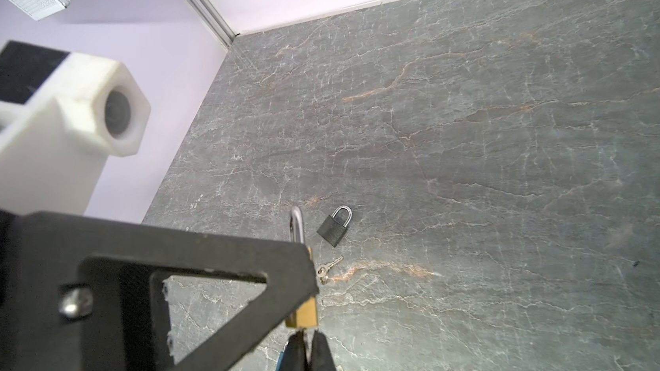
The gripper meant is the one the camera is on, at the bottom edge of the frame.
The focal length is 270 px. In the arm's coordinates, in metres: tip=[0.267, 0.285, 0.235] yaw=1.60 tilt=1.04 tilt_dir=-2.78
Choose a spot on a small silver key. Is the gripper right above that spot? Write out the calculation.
Small silver key: at (330, 264)
Going straight down, the gripper lands at: (301, 349)
Error right in the image ≈ -0.081 m (measured in the arm's xy plane; from this camera angle, the point appears right of the landing spot)
Error up in the image ≈ 0.088 m
Image right, in the arm's axes = (cos(yaw), sin(yaw)) = (cos(1.60), sin(1.60)) = (-0.029, 1.000)
Image up, in the arm's axes = (-sin(yaw), cos(yaw)) = (-1.000, -0.029)
Move = error right × image right + error up × image up = -0.081 × (-0.029, 1.000) + 0.088 × (-1.000, -0.029) = (-0.086, -0.084) m
New position = tip + move = (0.267, 0.285) + (-0.086, -0.084) = (0.181, 0.201) m
Length of the move = √((-0.086)² + (-0.084)²) = 0.120 m
Lined up (within 0.02 m)? 0.120 ≥ 0.02, so no
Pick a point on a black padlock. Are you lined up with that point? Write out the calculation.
Black padlock: at (333, 230)
Going straight down, the gripper lands at: (301, 349)
Error right in the image ≈ -0.070 m (measured in the arm's xy plane; from this camera angle, the point appears right of the landing spot)
Error up in the image ≈ 0.127 m
Image right, in the arm's axes = (cos(yaw), sin(yaw)) = (cos(1.60), sin(1.60)) = (-0.029, 1.000)
Image up, in the arm's axes = (-sin(yaw), cos(yaw)) = (-1.000, -0.029)
Move = error right × image right + error up × image up = -0.070 × (-0.029, 1.000) + 0.127 × (-1.000, -0.029) = (-0.125, -0.074) m
New position = tip + move = (0.267, 0.285) + (-0.125, -0.074) = (0.142, 0.211) m
Length of the move = √((-0.125)² + (-0.074)²) = 0.145 m
Lined up (within 0.02 m)? 0.145 ≥ 0.02, so no
